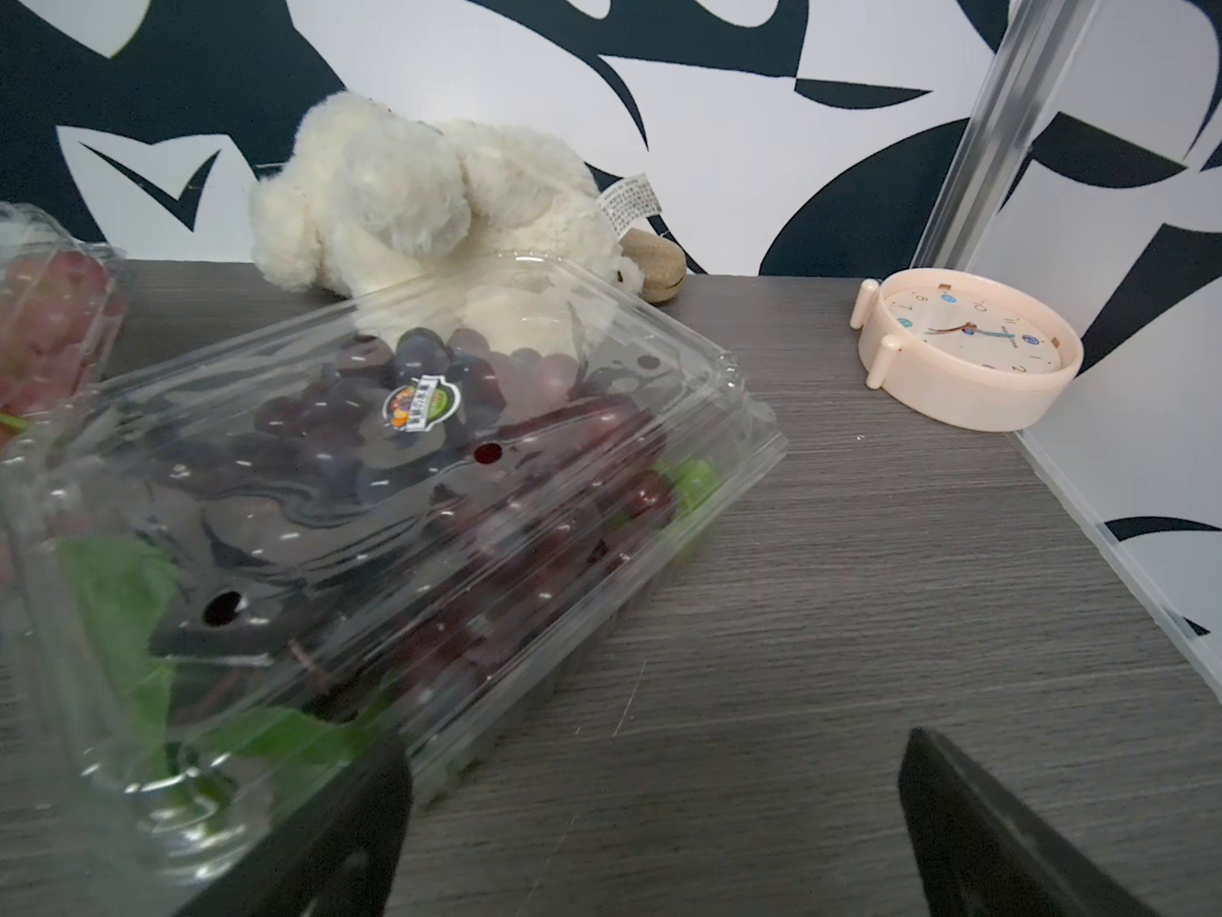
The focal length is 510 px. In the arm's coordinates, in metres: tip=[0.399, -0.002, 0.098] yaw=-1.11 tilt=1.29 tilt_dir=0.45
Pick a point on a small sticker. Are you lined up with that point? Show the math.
Small sticker: pixel (416, 406)
Going straight down, the gripper lands at: (656, 867)
Gap right in the image: about -0.081 m
Gap up in the image: about 0.093 m
Image right, in the arm's axes = (cos(yaw), sin(yaw)) = (cos(-1.11), sin(-1.11)) = (0.445, -0.896)
Image up, in the arm's axes = (-sin(yaw), cos(yaw)) = (0.896, 0.445)
Move = gap right * image right + gap up * image up = -0.081 * (0.445, -0.896) + 0.093 * (0.896, 0.445) = (0.047, 0.114) m
Target = tip + move = (0.399, -0.002) + (0.047, 0.114) = (0.446, 0.112) m
Length of the move = sqrt(0.047^2 + 0.114^2) = 0.123 m
Lined up (within 0.02 m)? 0.123 >= 0.02, so no
